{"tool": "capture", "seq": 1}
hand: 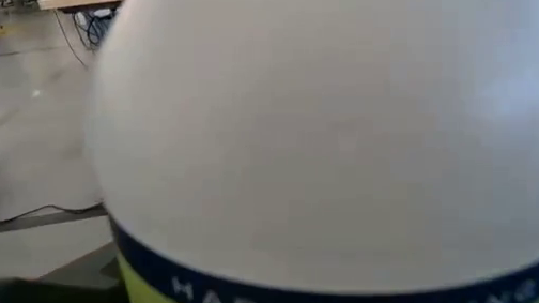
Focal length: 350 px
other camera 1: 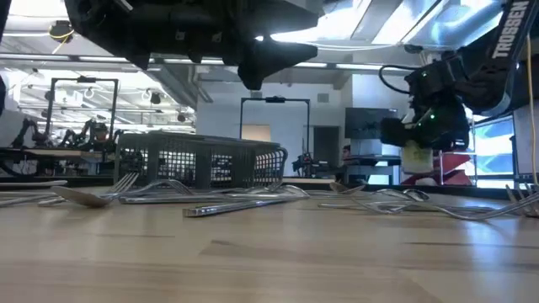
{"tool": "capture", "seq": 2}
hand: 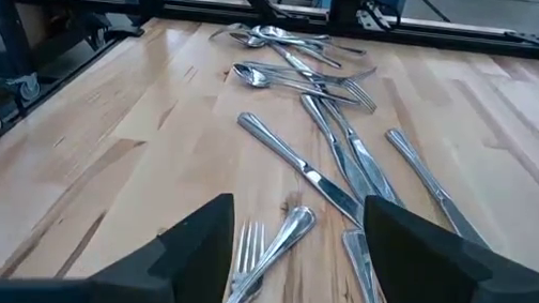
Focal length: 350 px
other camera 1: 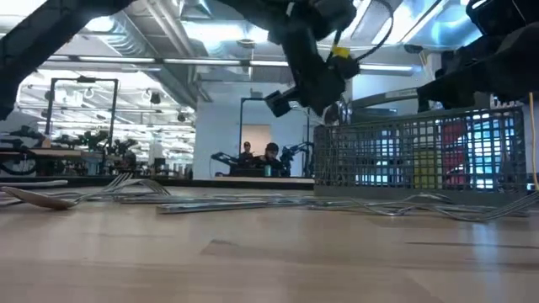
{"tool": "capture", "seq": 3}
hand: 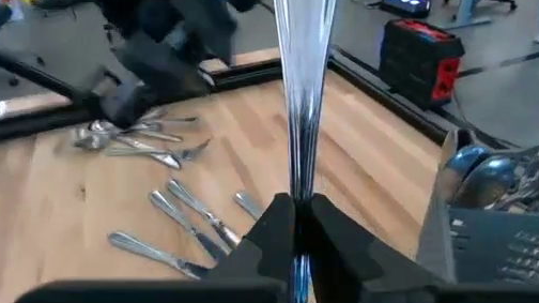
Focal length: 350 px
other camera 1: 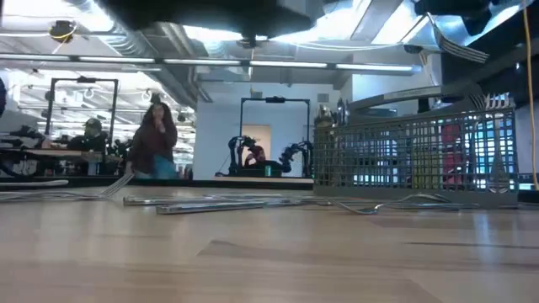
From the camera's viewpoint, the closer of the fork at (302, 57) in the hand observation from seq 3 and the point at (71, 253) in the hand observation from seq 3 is the fork at (302, 57) in the hand observation from seq 3.
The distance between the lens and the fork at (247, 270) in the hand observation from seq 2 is 23.2 cm.
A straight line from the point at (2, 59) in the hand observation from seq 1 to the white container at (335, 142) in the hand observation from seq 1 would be 472.0 cm long.
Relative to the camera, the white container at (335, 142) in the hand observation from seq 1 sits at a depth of 4.7 cm.
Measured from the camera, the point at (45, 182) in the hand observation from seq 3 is 52.2 cm away.
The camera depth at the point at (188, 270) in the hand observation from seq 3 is 38.8 cm.
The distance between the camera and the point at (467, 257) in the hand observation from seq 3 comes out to 29.7 cm.
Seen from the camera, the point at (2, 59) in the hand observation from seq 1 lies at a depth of 366.9 cm.
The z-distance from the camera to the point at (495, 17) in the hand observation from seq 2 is 344.8 cm.
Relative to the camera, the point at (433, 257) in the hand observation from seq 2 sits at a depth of 7.0 cm.
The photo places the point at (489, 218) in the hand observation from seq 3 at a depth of 26.9 cm.
